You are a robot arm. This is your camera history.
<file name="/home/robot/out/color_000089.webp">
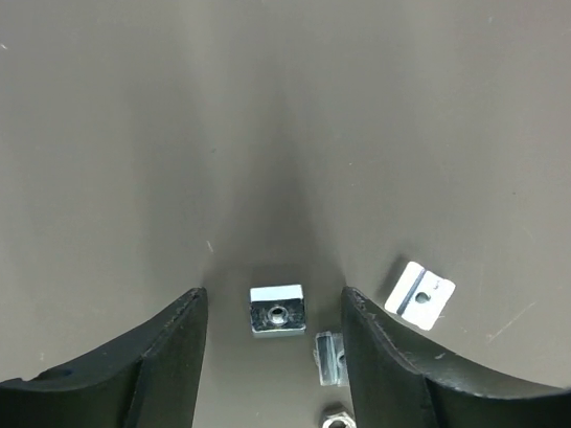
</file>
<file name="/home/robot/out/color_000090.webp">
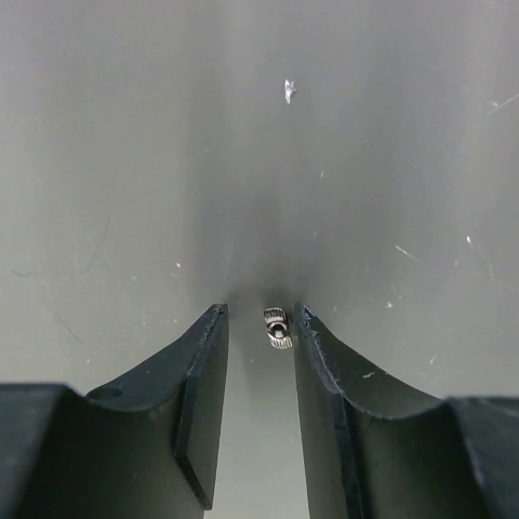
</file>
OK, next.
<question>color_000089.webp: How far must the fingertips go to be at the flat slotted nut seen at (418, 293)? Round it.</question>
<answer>Approximately 5 cm.</answer>
